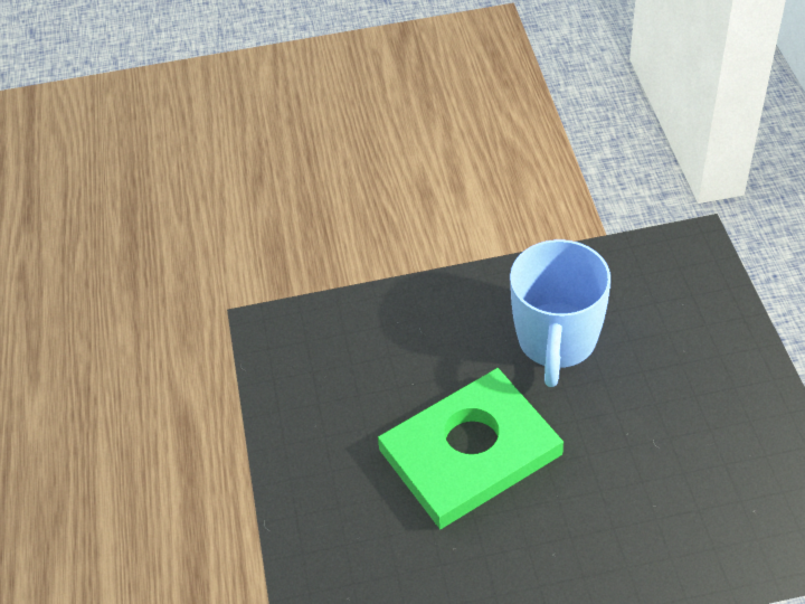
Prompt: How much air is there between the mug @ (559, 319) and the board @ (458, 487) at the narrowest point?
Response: 0.8 inches.

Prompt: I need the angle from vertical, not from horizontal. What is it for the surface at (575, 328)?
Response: 2 degrees.

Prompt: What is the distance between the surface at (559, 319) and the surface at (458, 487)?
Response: 5.9 inches.

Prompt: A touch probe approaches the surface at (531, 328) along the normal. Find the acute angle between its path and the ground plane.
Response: 3 degrees.

